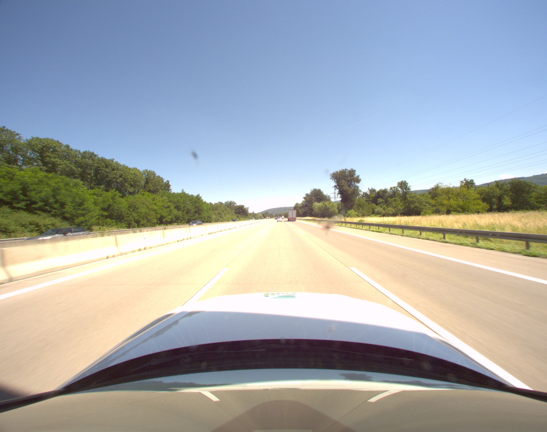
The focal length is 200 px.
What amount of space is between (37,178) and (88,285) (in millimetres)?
41350

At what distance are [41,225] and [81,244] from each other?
93.1ft

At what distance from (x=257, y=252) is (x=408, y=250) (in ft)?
21.2

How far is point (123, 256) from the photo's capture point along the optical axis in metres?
8.39

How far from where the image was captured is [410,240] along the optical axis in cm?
1175

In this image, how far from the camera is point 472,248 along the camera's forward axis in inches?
354

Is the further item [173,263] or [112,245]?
[112,245]

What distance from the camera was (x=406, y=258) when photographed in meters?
7.12

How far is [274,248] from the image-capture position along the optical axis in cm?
972

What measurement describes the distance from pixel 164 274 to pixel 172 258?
257cm

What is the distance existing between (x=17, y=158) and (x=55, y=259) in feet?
304

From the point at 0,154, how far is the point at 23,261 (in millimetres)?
77720

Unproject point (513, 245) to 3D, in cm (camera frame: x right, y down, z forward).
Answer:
(1095, 140, 950)

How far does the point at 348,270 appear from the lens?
554cm

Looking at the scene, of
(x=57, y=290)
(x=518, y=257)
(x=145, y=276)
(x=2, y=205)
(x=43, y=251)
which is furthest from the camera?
(x=2, y=205)

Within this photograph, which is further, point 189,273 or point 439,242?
point 439,242

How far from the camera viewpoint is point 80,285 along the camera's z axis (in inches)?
185

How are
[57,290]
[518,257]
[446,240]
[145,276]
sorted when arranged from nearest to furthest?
[57,290] → [145,276] → [518,257] → [446,240]

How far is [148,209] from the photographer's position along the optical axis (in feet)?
149

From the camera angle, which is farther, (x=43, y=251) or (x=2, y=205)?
(x=2, y=205)

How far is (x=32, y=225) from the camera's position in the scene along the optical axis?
25.3 metres

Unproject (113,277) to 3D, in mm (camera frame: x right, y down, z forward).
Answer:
(-4281, 1622, 5359)

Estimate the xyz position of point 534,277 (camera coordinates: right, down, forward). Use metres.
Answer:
(6.04, 1.46, 4.81)
